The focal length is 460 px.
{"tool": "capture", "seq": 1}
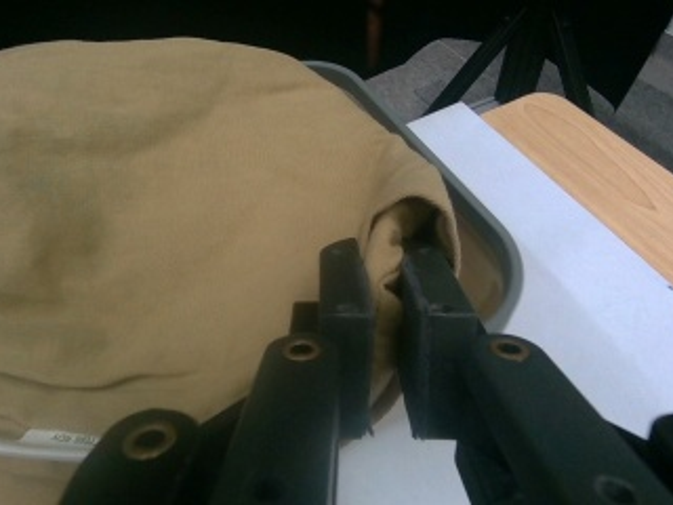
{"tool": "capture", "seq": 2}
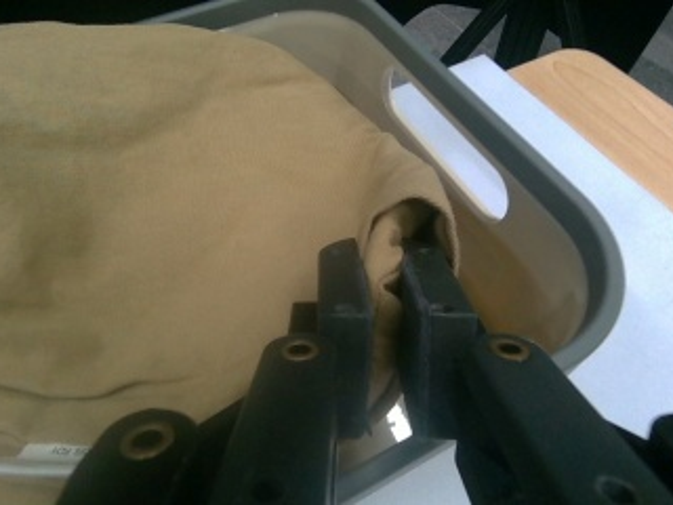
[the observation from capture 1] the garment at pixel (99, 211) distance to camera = 0.17 metres
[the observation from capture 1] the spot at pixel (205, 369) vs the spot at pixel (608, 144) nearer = the spot at pixel (205, 369)
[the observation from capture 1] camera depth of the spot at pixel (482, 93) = 1.38 metres
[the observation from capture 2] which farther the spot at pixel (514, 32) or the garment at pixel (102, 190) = the spot at pixel (514, 32)
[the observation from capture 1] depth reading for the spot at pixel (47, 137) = 0.17 metres
